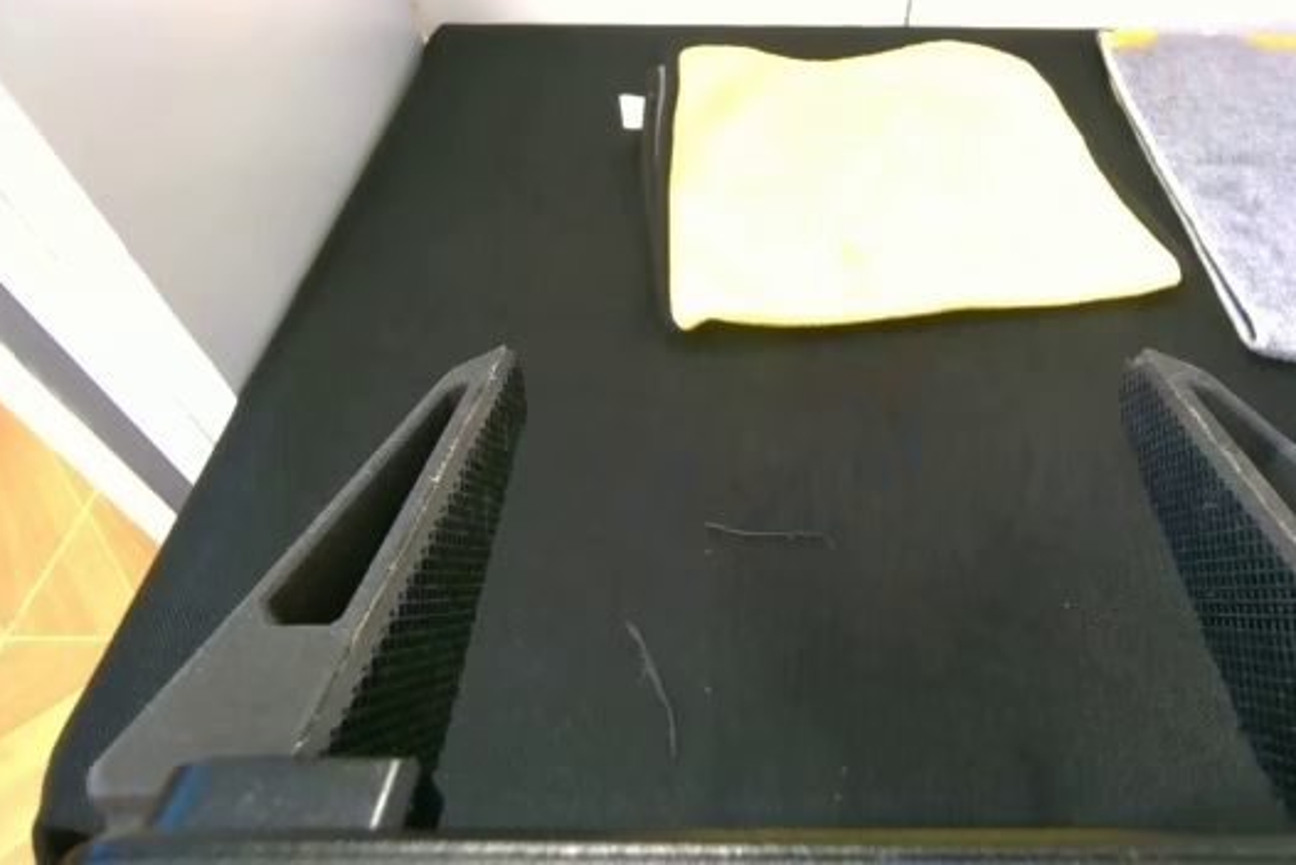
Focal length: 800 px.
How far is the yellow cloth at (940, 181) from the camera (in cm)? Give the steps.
Actual size ≈ 28.5 cm
Edges: (669, 187), (1103, 178)
Size in pixels = √((1103 − 669)² + (187 − 178)²) = 434 px
Distance from the camera = focal length × actual size ÷ size in pixels = 800 × 28.5 ÷ 434 = 52.5 cm
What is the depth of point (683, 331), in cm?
42.5
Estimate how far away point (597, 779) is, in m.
0.280
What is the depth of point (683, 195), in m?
0.487
